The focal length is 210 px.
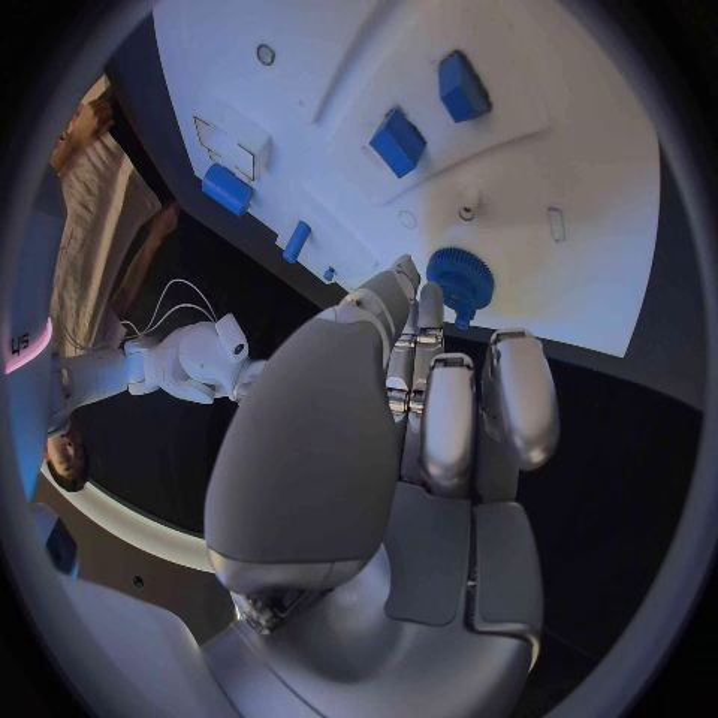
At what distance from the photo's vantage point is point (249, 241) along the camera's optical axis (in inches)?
17.44

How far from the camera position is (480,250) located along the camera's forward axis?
12.7 centimetres

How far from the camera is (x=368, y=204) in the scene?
147 mm

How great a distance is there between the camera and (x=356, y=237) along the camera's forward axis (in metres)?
0.196

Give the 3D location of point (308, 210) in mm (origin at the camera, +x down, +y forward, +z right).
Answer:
(-126, 187, -56)

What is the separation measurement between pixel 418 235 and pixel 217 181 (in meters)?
0.228

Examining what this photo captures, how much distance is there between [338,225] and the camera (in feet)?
0.628

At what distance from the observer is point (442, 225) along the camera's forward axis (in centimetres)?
12.9

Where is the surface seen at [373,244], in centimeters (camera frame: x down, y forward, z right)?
(-9.5, 19.5, 1.2)

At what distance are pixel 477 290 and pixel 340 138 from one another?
13.7cm

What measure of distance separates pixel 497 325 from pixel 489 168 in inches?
6.22

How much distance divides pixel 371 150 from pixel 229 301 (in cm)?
71.4

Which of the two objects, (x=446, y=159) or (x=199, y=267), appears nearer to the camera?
(x=446, y=159)

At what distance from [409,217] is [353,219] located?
0.059 metres

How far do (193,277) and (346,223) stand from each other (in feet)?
2.392

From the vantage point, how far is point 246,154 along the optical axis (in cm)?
11.4

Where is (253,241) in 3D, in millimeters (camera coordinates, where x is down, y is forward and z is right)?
(-235, 429, -269)

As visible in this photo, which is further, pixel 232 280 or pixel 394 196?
pixel 232 280

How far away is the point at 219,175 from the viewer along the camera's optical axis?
161 mm

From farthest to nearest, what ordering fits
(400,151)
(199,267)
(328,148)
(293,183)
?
(199,267)
(293,183)
(328,148)
(400,151)

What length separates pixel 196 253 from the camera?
54.9cm

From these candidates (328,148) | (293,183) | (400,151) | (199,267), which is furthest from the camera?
(199,267)
